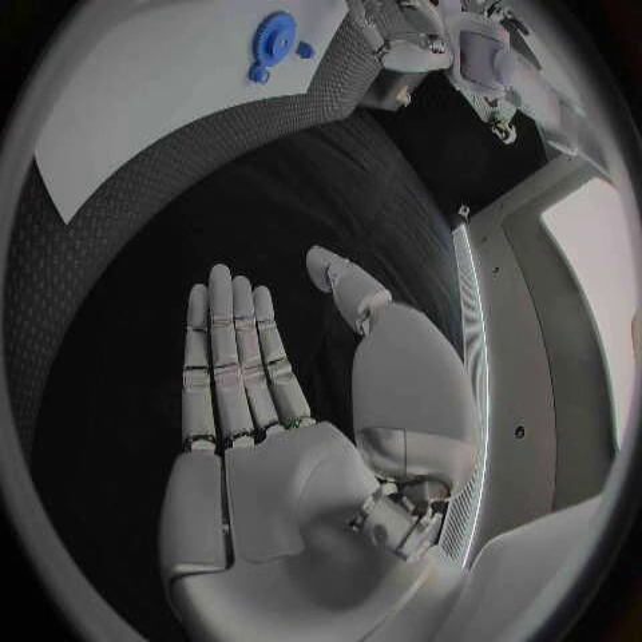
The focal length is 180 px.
Report the depth value at the point at (407, 272). Measure in cm. -> Depth: 120.0 centimeters.
Report the depth value at the point at (328, 185). Measure in cm. -> Depth: 98.5 centimeters.
Report the depth value at the point at (205, 155). Measure in cm. -> Depth: 18.2 centimeters.
Report the depth value at the point at (397, 226). Measure in cm. -> Depth: 132.8 centimeters.
Report the depth value at the point at (316, 158). Measure in cm. -> Depth: 101.0 centimeters.
Report the depth value at the point at (317, 225). Measure in cm. -> Depth: 84.2 centimeters.
Checking: how far is the point at (316, 368) from my camera right now, in cm? -> Roughly 63.3 centimeters.
what's the real distance the point at (407, 272) to the point at (317, 225)
Measure in cm. -> About 75.2 centimeters.
